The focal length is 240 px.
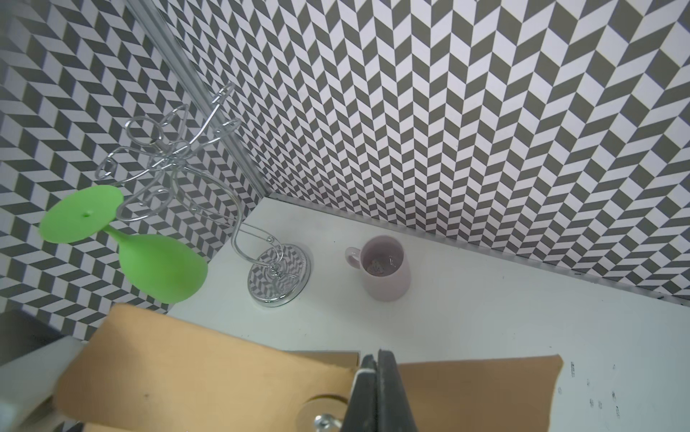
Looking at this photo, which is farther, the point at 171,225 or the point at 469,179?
the point at 171,225

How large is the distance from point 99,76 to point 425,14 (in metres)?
0.559

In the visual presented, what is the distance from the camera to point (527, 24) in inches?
10.17

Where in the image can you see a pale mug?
[389,284]

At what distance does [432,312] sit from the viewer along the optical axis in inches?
18.55

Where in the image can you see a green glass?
(161, 269)

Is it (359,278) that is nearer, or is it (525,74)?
(525,74)

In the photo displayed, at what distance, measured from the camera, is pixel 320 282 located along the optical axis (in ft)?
1.794

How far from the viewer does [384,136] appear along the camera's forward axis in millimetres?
442

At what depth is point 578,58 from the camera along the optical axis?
10.19 inches

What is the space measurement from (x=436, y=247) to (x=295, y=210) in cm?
40.2

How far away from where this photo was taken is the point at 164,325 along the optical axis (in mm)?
112

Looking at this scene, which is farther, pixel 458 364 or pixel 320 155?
pixel 320 155

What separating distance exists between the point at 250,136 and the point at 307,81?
273mm

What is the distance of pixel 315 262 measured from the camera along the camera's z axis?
0.581m

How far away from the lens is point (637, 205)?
0.334m

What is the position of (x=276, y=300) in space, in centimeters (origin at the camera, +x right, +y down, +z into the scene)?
(-18.4, 15.5, 52.8)

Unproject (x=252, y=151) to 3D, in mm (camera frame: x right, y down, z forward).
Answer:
(-297, -191, 667)

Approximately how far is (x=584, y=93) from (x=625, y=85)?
3.2 cm
